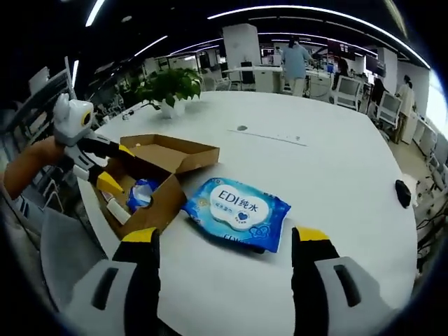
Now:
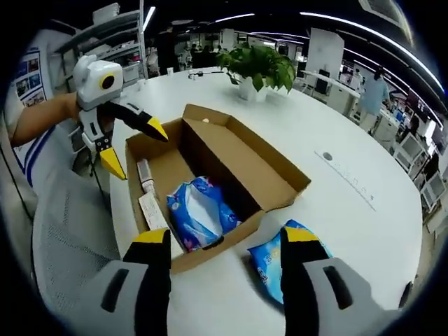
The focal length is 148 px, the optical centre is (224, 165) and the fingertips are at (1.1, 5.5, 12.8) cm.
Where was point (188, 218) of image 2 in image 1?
[137, 202]
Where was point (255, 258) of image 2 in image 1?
[187, 211]
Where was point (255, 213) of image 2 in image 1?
[168, 177]
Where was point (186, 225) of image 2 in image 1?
[136, 206]
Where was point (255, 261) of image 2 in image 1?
[189, 213]
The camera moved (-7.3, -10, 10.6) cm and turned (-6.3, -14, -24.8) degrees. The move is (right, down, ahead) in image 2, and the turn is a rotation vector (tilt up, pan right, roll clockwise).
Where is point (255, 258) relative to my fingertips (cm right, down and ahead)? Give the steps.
Same point in image 1: (187, 211)
Lens distortion: too large to triangulate
Depth: about 17.7 cm
Right of the camera: about 4.3 cm
Down from the camera: about 13.3 cm
Offset = (right, down, depth) - fingertips = (4.3, 13.3, 17.7) - (1.1, 5.5, 12.8) = (3.2, 7.8, 4.9) cm
Is that point where the fingertips would close? no
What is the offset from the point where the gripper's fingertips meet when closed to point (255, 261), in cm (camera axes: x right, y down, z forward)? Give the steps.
Same point in image 1: (189, 213)
Lens distortion: too large to triangulate
Depth: about 17.4 cm
Right of the camera: about 4.3 cm
Down from the camera: about 13.6 cm
Offset = (right, down, depth) - fingertips = (4.3, 13.6, 17.4) - (1.1, 5.5, 12.8) = (3.2, 8.1, 4.6) cm
Is that point where the fingertips would close? no
